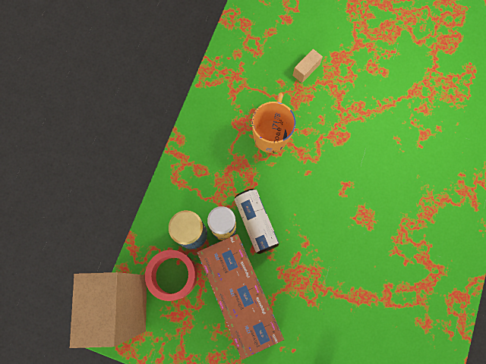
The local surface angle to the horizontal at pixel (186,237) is 1°.
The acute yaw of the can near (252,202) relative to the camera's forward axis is 22°.
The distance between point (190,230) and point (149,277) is 14.5 cm.
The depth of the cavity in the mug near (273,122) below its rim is 8.4 cm.
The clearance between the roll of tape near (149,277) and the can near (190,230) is 1.3 cm.
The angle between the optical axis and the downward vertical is 14°.
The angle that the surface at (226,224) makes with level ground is 1°.
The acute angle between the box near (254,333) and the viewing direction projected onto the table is 24°.
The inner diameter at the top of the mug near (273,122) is 8.7 cm.
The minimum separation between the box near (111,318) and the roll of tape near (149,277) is 0.6 cm.
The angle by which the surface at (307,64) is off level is 1°.
